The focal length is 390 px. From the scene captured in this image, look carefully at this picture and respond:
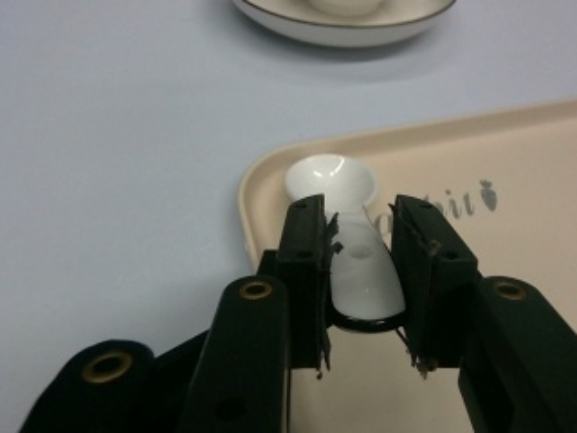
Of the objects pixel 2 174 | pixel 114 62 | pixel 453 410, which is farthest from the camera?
pixel 114 62

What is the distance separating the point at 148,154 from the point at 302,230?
15.2 centimetres

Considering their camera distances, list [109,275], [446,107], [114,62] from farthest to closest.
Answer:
[114,62]
[446,107]
[109,275]

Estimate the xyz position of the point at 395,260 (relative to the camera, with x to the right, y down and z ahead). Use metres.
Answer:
(0.028, 0.012, 0.100)

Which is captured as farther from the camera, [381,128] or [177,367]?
[381,128]

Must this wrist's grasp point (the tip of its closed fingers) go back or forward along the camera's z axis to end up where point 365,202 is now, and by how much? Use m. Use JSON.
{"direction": "forward", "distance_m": 0.064}

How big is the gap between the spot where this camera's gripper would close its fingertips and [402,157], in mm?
114

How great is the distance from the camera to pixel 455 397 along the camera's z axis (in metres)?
0.14

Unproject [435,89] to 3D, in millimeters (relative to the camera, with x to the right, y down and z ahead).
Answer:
(98, -85, 254)

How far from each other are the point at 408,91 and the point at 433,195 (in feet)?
0.30

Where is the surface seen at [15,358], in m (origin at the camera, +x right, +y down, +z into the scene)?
(-0.100, 0.052, 0.153)

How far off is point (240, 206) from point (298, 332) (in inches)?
4.04

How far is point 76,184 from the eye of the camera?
20.4 cm

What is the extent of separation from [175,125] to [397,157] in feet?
0.42

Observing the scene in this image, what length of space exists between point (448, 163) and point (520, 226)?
0.05 metres

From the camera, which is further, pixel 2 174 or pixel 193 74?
pixel 193 74

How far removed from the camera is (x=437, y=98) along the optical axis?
0.25 meters

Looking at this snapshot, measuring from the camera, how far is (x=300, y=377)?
0.474 ft

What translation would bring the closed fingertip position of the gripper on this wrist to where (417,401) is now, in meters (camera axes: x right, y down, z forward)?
(0.027, 0.060, 0.027)

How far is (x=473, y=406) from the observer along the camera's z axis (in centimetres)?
6.8

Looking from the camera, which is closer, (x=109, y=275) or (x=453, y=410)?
(x=453, y=410)

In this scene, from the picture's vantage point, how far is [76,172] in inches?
8.21

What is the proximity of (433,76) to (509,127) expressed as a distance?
67mm

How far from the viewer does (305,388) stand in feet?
0.47

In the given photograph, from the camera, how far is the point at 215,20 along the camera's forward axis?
30.0cm

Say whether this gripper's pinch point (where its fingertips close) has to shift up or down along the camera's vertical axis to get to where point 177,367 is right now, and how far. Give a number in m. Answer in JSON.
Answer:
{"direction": "down", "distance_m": 0.018}

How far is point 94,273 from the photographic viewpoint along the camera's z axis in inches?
6.83
